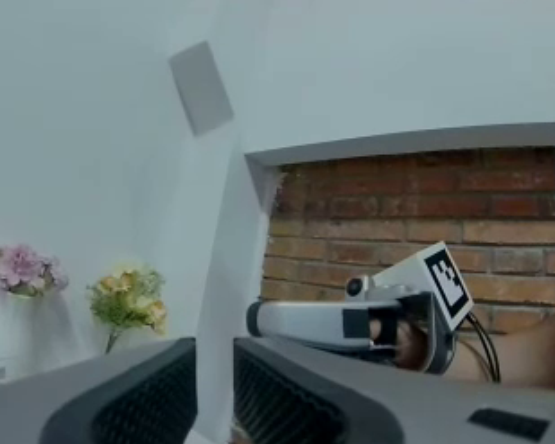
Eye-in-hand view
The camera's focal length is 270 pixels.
* **the spot at pixel (352, 159) depth value:** 71.9 centimetres
* **the spot at pixel (178, 139) observed depth:** 66.7 centimetres
* **the spot at pixel (160, 159) vs the spot at pixel (76, 186) closest:** the spot at pixel (76, 186)
* **the spot at pixel (85, 168) distance from lens:** 44.2 centimetres
* **the spot at pixel (467, 184) to the spot at pixel (67, 56) dist:** 89.9 centimetres
* **the spot at pixel (467, 184) range from camera:** 57.8 centimetres
* **lens-to-spot at pixel (67, 56) distance:** 38.2 centimetres
